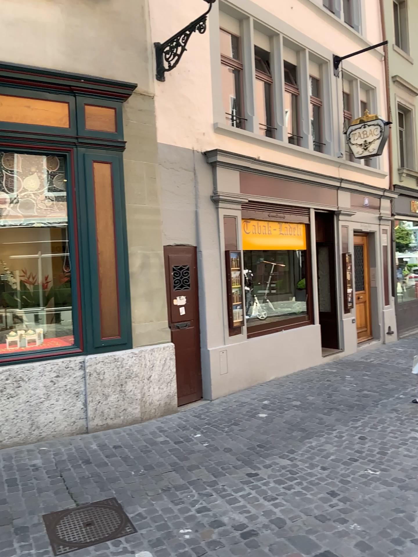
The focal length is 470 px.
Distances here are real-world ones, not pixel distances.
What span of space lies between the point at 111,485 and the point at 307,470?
1.52 m

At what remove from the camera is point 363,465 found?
12.2 feet

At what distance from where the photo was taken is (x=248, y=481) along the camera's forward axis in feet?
11.5

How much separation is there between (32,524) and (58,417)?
1.60 metres

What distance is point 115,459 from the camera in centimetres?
398

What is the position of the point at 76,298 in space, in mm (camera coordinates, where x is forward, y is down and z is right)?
(4707, 215, -1353)

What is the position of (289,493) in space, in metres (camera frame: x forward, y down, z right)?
(3.30, 1.54, 0.57)

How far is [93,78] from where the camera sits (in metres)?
4.80

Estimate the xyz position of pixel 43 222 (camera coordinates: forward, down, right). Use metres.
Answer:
(4.71, -0.56, -1.68)

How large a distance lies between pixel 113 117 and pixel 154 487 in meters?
3.66

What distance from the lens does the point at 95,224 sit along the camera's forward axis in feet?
15.7

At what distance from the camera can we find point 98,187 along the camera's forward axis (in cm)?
484

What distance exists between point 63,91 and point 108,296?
2086 mm

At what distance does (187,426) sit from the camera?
4.72 meters

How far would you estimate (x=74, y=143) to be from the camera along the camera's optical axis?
4.68 metres

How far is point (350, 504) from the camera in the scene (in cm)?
315

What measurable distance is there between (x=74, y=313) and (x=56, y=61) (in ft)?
8.43

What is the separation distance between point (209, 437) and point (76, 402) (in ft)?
4.53
